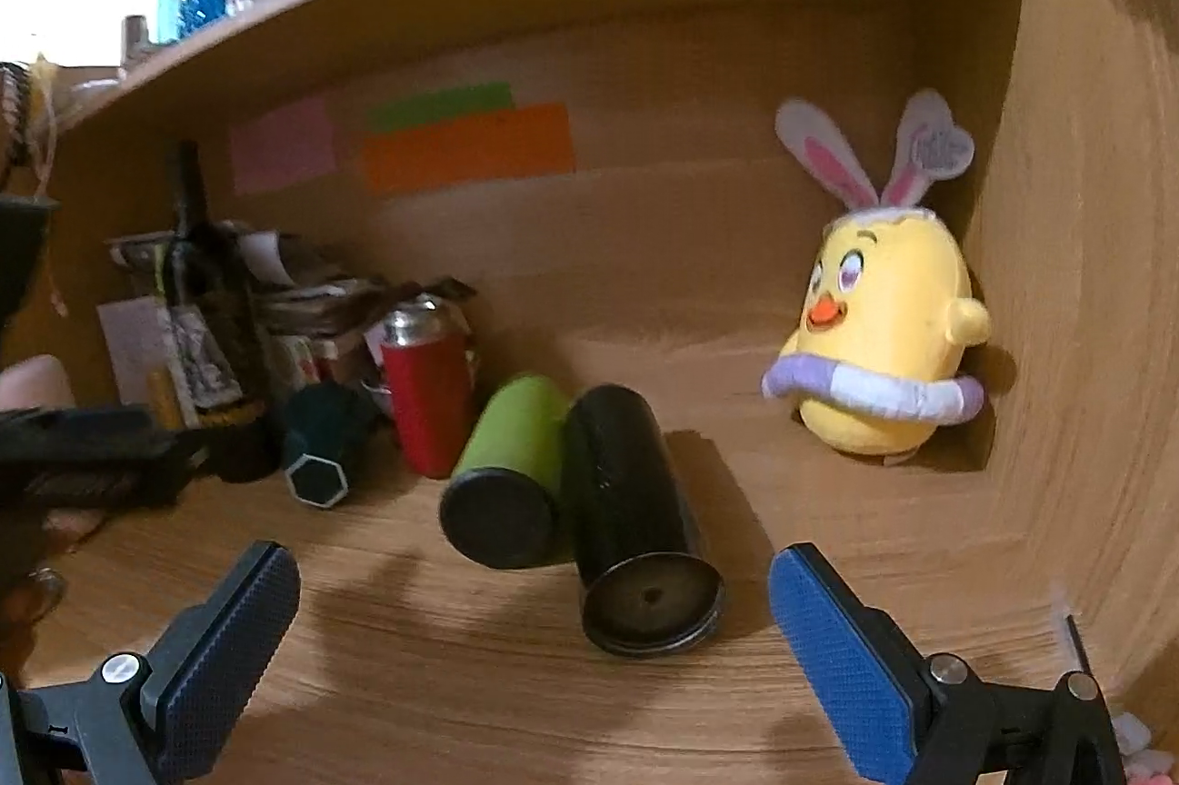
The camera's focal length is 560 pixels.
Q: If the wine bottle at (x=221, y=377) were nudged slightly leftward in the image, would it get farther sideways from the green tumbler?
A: yes
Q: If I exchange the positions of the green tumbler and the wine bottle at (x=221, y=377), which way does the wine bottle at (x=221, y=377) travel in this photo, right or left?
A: right
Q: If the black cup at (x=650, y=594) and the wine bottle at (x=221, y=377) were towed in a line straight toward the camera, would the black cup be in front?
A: yes
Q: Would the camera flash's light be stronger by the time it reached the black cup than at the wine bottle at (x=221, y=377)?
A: yes
